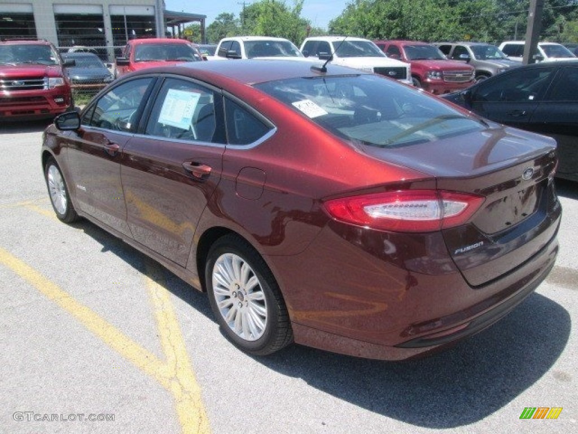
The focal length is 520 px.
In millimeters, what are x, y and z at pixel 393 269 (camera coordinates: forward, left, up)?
(2307, -458, -232)

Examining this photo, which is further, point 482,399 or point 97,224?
point 97,224

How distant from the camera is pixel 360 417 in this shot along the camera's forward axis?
2645 mm

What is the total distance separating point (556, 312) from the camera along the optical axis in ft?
11.7

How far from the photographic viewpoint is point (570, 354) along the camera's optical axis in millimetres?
3088

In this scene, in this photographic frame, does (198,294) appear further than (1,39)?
No

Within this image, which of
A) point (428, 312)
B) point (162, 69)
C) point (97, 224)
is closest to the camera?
point (428, 312)

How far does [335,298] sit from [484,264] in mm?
713

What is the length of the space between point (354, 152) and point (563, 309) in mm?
2134

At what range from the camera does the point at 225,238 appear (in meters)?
3.04

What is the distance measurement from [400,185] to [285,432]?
1313 millimetres

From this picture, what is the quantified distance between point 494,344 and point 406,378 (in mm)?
667

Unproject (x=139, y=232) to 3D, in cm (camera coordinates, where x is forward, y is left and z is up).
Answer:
(393, 112, -12)

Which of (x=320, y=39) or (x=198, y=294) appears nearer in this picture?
(x=198, y=294)

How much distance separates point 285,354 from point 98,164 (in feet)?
7.38

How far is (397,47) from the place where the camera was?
56.3ft

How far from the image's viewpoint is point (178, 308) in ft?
12.4

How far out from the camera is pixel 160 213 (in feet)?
11.7

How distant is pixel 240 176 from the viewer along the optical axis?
286cm

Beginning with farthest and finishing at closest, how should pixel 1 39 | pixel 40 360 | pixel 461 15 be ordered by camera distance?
1. pixel 461 15
2. pixel 1 39
3. pixel 40 360

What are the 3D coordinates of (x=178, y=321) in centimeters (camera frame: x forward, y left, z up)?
(362, 76, -72)

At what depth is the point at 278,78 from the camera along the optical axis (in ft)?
10.8

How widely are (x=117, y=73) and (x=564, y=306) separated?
53.9 feet
